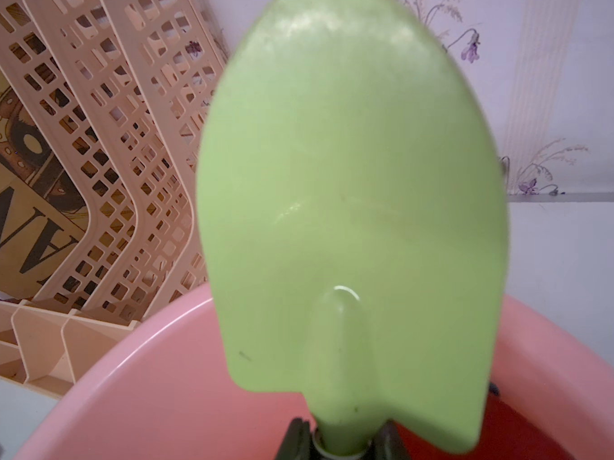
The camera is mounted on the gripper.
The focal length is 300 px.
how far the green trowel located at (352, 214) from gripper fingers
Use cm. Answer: approximately 6.8 centimetres
